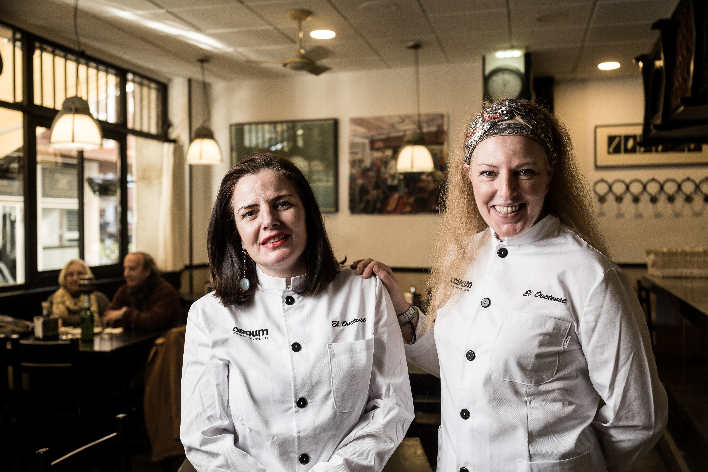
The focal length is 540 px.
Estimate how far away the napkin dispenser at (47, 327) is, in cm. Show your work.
Edge pixels: (34, 327), (58, 327)
Real size ≈ 16.3 cm
Apparent size = 58 − 34 = 24 px
Distance = focal length × real size / apparent size = 540 × 16.3 / 24 = 366.8 cm
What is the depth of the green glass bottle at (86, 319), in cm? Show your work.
Edge pixels: (87, 292), (87, 341)
Real size ≈ 31.8 cm
Apparent size = 341 − 292 = 49 px
Distance = focal length × real size / apparent size = 540 × 31.8 / 49 = 350.4 cm
